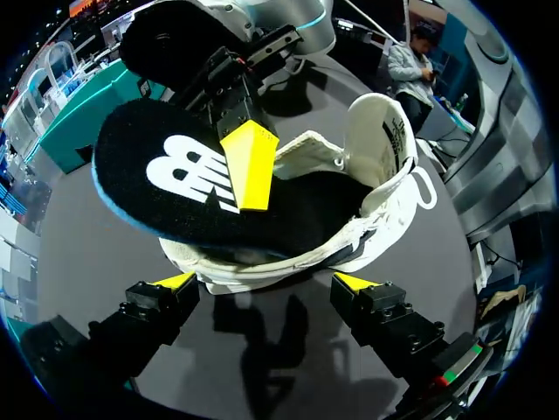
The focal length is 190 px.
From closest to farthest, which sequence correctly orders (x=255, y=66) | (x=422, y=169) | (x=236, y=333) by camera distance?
(x=255, y=66), (x=236, y=333), (x=422, y=169)

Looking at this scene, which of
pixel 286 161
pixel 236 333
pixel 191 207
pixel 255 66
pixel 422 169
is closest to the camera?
pixel 191 207

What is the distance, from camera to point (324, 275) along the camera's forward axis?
0.193 meters

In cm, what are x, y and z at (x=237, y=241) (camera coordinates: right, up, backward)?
(-1.4, -1.3, -7.2)

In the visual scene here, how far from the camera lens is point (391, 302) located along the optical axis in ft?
0.209

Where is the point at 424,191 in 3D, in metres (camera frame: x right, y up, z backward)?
(0.283, 0.032, -0.256)

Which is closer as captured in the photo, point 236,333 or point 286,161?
point 286,161

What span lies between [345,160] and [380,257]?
0.478ft

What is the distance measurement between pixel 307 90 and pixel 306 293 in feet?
1.385

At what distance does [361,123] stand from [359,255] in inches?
4.90

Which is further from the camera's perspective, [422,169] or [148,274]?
[422,169]

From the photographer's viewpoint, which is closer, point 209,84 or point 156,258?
point 209,84

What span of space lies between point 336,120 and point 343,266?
27.9cm

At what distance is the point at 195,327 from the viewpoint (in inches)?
6.25

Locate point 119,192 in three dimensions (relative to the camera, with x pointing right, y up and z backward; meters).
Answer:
(-0.042, 0.005, -0.038)

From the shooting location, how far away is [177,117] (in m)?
0.063

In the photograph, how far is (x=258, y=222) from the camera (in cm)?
8.5

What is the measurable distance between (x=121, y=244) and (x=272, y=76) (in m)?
0.503

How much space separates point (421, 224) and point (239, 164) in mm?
297

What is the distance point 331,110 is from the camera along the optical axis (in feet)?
1.105

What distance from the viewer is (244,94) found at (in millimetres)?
82

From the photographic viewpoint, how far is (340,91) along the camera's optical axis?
389 millimetres

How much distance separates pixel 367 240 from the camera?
154mm
